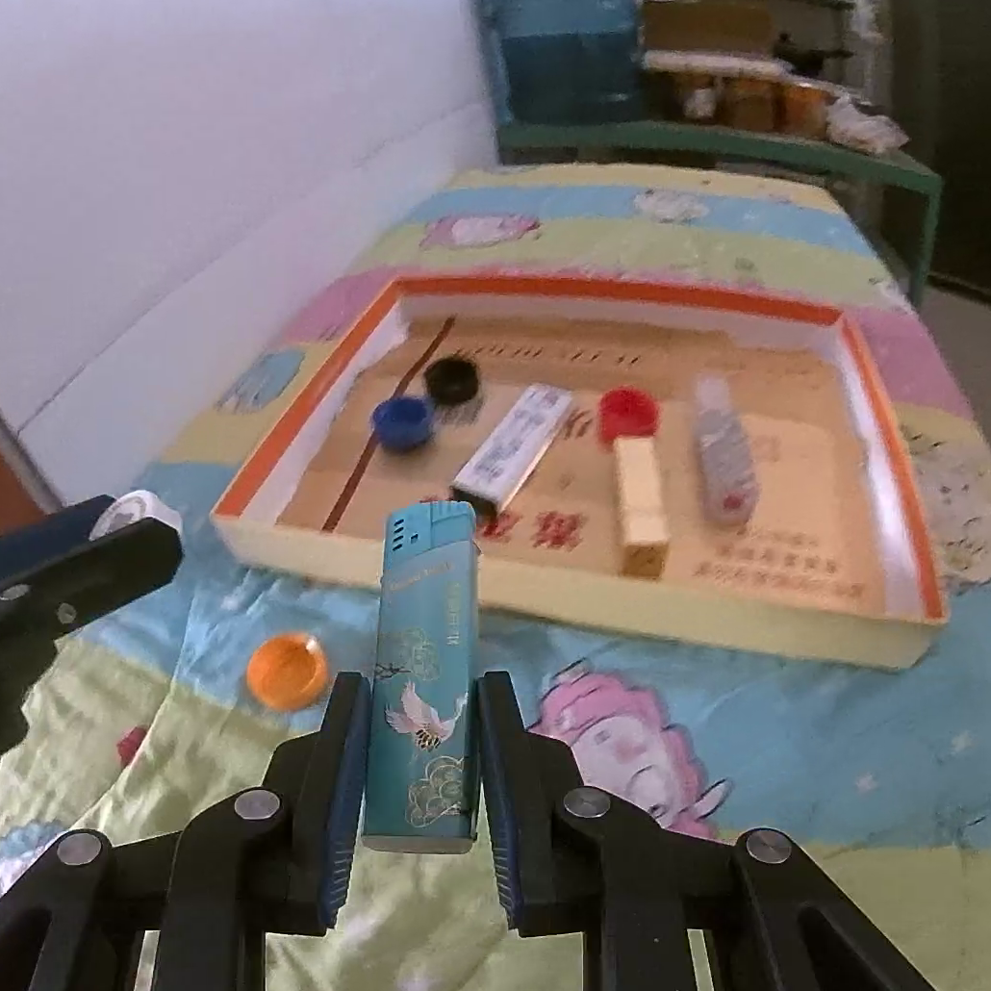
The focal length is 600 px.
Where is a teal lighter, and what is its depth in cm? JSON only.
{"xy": [424, 676], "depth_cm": 11.9}
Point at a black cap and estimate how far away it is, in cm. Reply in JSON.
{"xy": [453, 380], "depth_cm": 30.9}
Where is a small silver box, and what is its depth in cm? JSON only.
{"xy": [516, 450], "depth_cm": 26.6}
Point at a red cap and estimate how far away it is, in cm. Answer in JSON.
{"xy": [628, 414], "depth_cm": 27.0}
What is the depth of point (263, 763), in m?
0.20
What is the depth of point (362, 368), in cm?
35.2
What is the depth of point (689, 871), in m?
0.07
